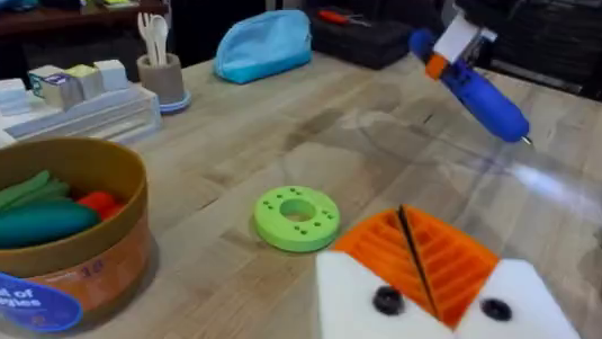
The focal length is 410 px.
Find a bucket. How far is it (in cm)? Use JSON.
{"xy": [55, 284], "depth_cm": 26.7}
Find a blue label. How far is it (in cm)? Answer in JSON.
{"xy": [41, 308], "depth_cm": 27.8}
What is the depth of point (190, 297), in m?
0.346
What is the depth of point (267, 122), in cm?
61.0
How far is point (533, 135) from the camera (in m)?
0.658
